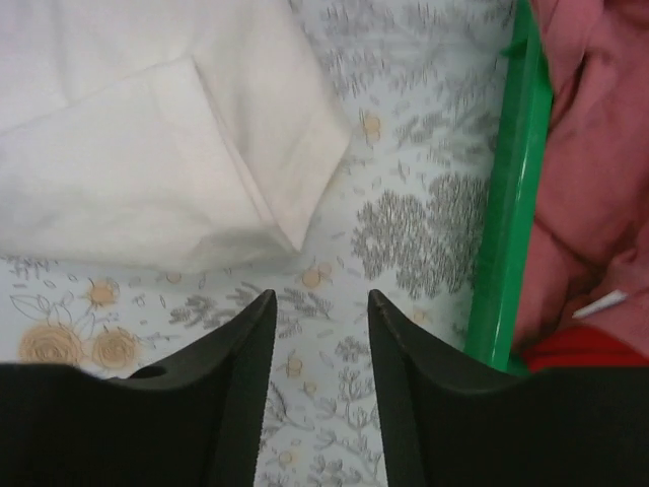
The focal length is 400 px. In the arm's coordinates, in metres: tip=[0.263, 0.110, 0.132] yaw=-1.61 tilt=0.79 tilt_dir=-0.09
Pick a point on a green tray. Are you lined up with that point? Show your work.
Green tray: at (528, 91)
Where the gripper would land if it went straight down: (315, 263)
Gap right in the picture ≈ 0.104 m
Gap up in the picture ≈ 0.091 m
Picture right, in the arm's axes = (cos(yaw), sin(yaw)) = (cos(-1.61), sin(-1.61)) = (-0.039, -0.999)
Picture up, in the arm's axes = (-sin(yaw), cos(yaw)) = (0.999, -0.039)
Move = gap right * picture right + gap up * picture up = 0.104 * (-0.039, -0.999) + 0.091 * (0.999, -0.039) = (0.087, -0.107) m
Target = tip + move = (0.263, 0.110) + (0.087, -0.107) = (0.350, 0.003) m
Distance to move = sqrt(0.087^2 + (-0.107)^2) = 0.138 m
Lined up (within 0.02 m)? 0.138 >= 0.02, so no
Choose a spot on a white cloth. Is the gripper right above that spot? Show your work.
White cloth: at (160, 147)
Where the gripper would land if it went straight down: (315, 263)
Gap right in the picture ≈ -0.073 m
Gap up in the picture ≈ 0.062 m
Picture right, in the arm's axes = (cos(yaw), sin(yaw)) = (cos(-1.61), sin(-1.61)) = (-0.039, -0.999)
Picture up, in the arm's axes = (-sin(yaw), cos(yaw)) = (0.999, -0.039)
Move = gap right * picture right + gap up * picture up = -0.073 * (-0.039, -0.999) + 0.062 * (0.999, -0.039) = (0.065, 0.071) m
Target = tip + move = (0.263, 0.110) + (0.065, 0.071) = (0.328, 0.181) m
Distance to move = sqrt(0.065^2 + 0.071^2) = 0.096 m
Lined up (within 0.02 m)? 0.096 >= 0.02, so no
